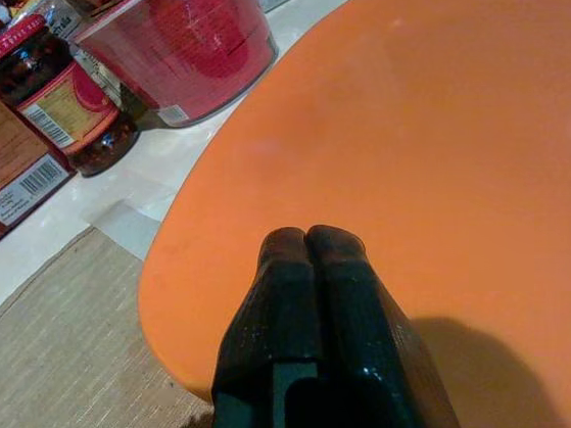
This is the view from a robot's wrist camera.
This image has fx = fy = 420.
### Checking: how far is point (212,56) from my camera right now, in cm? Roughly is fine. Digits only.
26

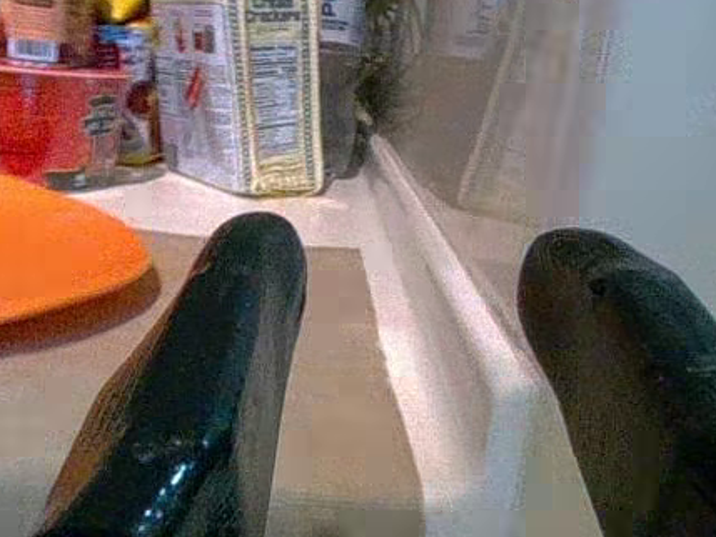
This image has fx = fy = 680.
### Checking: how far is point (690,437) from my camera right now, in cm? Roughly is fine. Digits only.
6

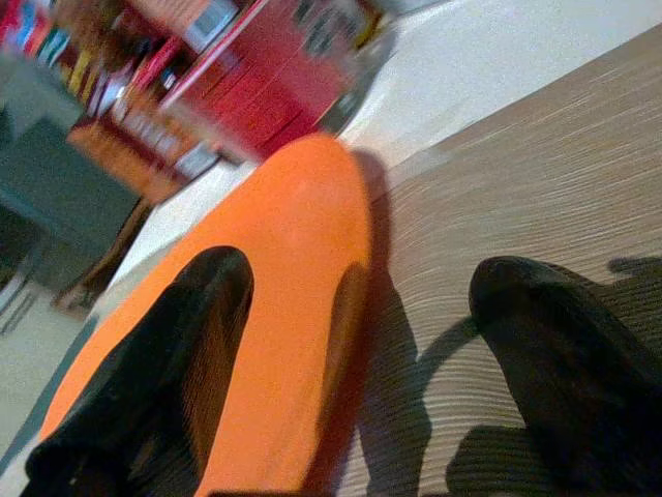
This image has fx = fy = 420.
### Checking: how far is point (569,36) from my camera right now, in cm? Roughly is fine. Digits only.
16

